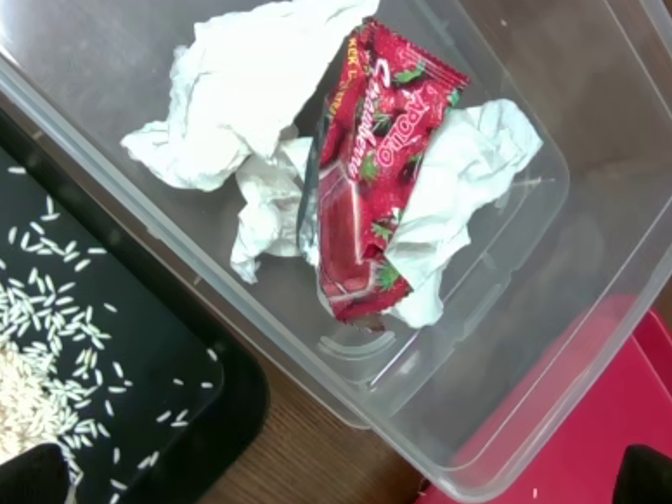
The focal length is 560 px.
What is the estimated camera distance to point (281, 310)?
0.27 meters

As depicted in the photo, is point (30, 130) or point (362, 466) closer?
point (30, 130)

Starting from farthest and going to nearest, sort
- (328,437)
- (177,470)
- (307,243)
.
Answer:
(328,437) > (177,470) > (307,243)

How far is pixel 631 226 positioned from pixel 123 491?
24.8 centimetres

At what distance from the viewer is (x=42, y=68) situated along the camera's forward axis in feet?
0.75

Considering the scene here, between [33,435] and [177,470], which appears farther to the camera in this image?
[177,470]

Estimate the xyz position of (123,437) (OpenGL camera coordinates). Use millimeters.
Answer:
(-92, -80, -241)

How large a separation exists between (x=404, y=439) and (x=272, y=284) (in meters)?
0.10

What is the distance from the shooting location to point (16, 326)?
0.22 metres

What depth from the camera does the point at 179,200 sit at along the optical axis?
0.25m

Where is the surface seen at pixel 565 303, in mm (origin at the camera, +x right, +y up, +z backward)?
(95, -22, -230)

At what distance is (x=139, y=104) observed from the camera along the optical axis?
0.24 metres

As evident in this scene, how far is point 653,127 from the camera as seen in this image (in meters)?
0.24

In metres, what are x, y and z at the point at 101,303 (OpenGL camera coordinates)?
(-0.098, -0.022, -0.236)

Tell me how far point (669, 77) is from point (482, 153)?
0.269ft

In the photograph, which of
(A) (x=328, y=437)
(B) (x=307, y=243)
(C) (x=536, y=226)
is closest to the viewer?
(B) (x=307, y=243)

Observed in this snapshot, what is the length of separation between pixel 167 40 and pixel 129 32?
1.5 centimetres

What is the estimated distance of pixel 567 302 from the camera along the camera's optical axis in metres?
0.23

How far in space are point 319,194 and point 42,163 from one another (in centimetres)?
11.0

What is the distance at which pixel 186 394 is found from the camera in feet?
0.82

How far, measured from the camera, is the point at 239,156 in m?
0.22

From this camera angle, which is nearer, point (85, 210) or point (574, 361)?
point (574, 361)

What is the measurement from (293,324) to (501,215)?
13.0 centimetres
